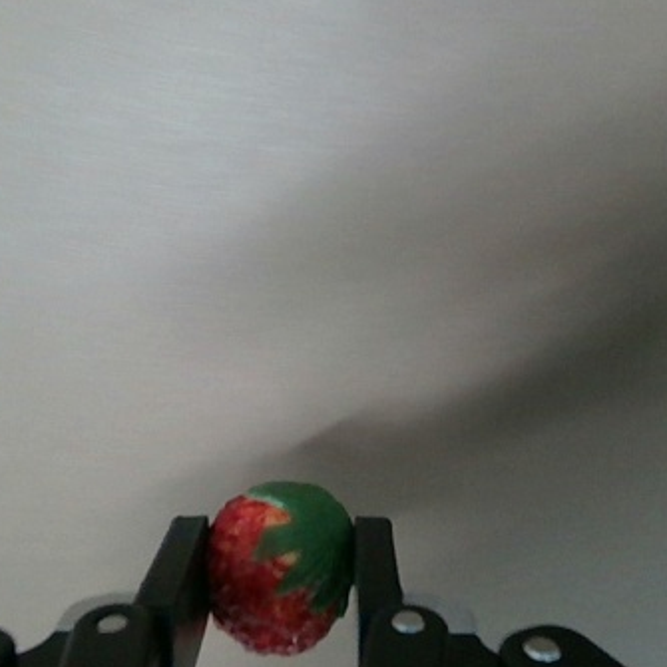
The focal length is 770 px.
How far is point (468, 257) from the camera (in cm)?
19.6
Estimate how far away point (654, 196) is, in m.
0.19
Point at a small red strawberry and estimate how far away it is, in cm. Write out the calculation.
Location: (277, 556)
Edges: (279, 482), (279, 654)
Apparent size = 654 - 482 = 172 px
Actual size ~ 3.2 cm
Distance = focal length * actual size / apparent size = 770 * 3.2 / 172 = 14.3 cm
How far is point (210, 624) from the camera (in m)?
0.22
